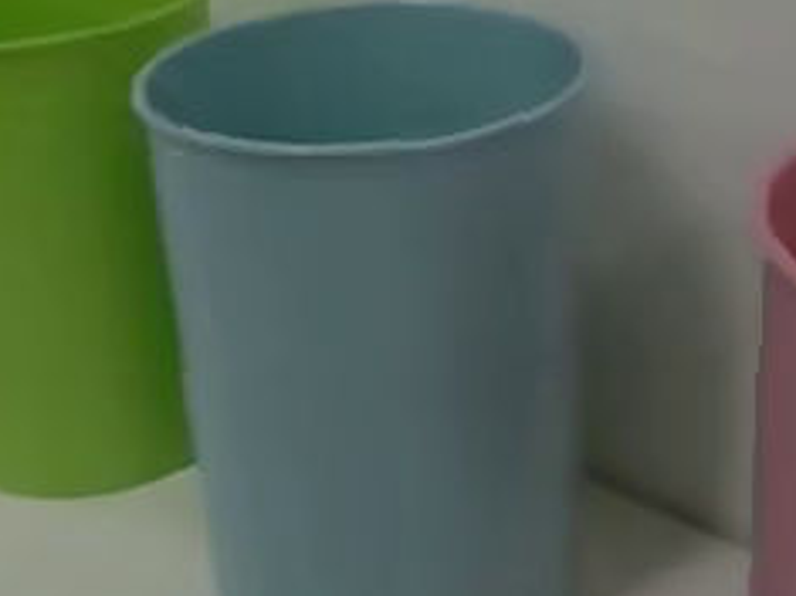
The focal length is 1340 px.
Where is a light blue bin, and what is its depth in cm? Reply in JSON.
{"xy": [370, 272], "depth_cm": 42.2}
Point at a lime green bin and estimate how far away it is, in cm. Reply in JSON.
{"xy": [22, 181], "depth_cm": 55.8}
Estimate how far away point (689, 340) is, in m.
0.547
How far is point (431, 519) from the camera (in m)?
0.461
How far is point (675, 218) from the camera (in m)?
0.534
